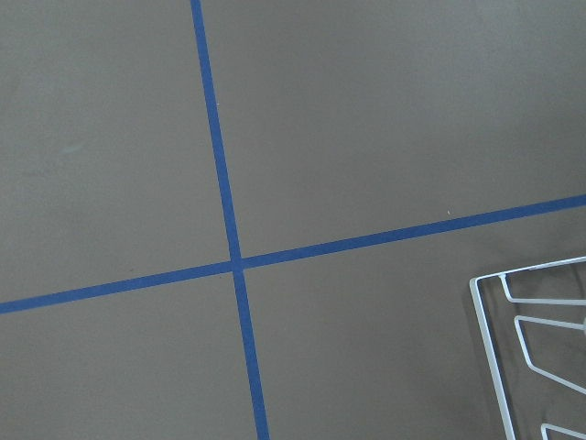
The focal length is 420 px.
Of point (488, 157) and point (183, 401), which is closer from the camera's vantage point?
point (183, 401)

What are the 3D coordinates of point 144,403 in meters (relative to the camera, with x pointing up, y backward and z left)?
(-0.162, -0.377, 0.132)

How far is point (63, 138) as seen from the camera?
0.42 m

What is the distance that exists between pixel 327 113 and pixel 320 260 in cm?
14.5

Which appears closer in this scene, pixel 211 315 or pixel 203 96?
pixel 211 315

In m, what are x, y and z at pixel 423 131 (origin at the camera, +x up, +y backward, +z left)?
(0.087, -0.409, -0.125)

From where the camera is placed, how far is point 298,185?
405 mm

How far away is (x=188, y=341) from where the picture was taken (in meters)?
0.39

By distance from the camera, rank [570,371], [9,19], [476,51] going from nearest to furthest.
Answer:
1. [570,371]
2. [476,51]
3. [9,19]

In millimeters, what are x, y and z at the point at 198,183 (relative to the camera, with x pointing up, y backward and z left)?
(37, -410, 91)

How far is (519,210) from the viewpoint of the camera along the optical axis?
391 mm

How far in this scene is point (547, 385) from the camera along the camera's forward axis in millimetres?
362

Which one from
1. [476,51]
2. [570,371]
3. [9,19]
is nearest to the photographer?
[570,371]

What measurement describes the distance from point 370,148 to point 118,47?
279 millimetres

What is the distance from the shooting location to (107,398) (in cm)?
37.9

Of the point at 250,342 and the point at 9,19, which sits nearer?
the point at 250,342

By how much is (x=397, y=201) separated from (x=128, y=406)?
0.31 metres

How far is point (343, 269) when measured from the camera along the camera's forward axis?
1.277 feet

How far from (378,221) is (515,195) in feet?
0.42

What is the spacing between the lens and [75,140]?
1.388ft

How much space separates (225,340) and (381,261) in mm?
158

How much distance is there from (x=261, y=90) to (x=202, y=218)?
14.0 centimetres

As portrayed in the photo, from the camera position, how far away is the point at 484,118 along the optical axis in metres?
0.41
